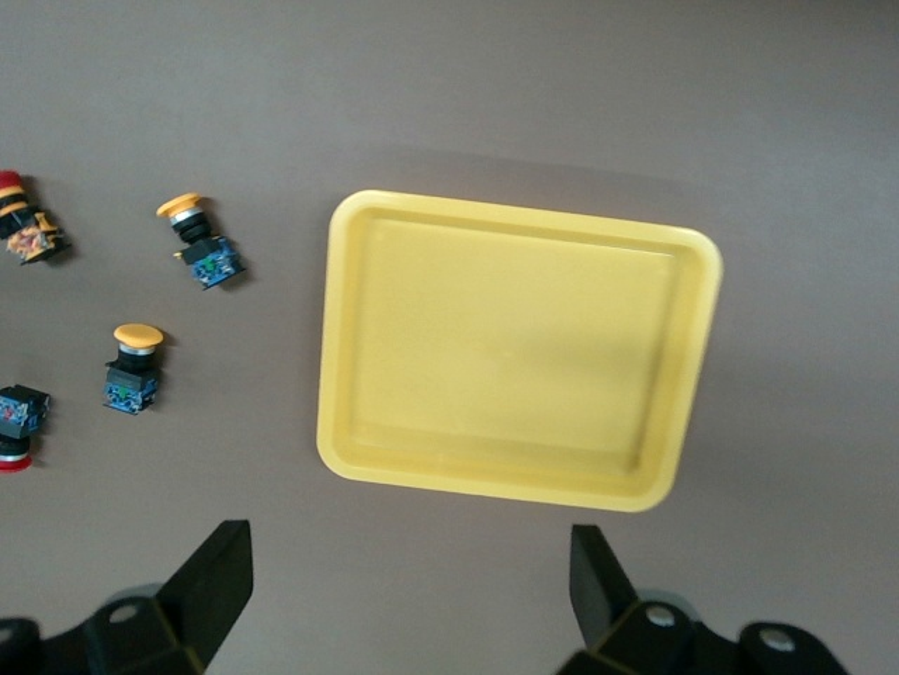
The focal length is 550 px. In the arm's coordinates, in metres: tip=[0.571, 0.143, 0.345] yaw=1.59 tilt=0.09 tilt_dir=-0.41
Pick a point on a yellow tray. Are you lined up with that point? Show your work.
Yellow tray: at (513, 350)
Spot straight below the gripper: (451, 331)
Error right in the image ≈ 0.058 m
Error up in the image ≈ -0.019 m
Image right, in the arm's axes = (cos(yaw), sin(yaw)) = (cos(1.59), sin(1.59)) = (-0.019, 1.000)
Image up, in the arm's axes = (-sin(yaw), cos(yaw)) = (-1.000, -0.019)
Move = error right × image right + error up × image up = 0.058 × (-0.019, 1.000) + (-0.019) × (-1.000, -0.019) = (0.018, 0.058) m
New position = tip + move = (0.571, 0.143) + (0.018, 0.058) = (0.589, 0.201) m
Length of the move = √(0.018² + 0.058²) = 0.061 m
Lined up (within 0.02 m)? 0.061 ≥ 0.02, so no
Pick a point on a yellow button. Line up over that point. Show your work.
Yellow button: at (138, 336)
Spot straight below the gripper: (451, 331)
Error right in the image ≈ -0.279 m
Error up in the image ≈ 0.001 m
Image right, in the arm's axes = (cos(yaw), sin(yaw)) = (cos(1.59), sin(1.59)) = (-0.019, 1.000)
Image up, in the arm's axes = (-sin(yaw), cos(yaw)) = (-1.000, -0.019)
Move = error right × image right + error up × image up = -0.279 × (-0.019, 1.000) + 0.001 × (-1.000, -0.019) = (0.004, -0.279) m
New position = tip + move = (0.571, 0.143) + (0.004, -0.279) = (0.575, -0.136) m
Length of the move = √(0.004² + (-0.279)²) = 0.279 m
Lined up already (within 0.02 m)? 0.279 ≥ 0.02, so no
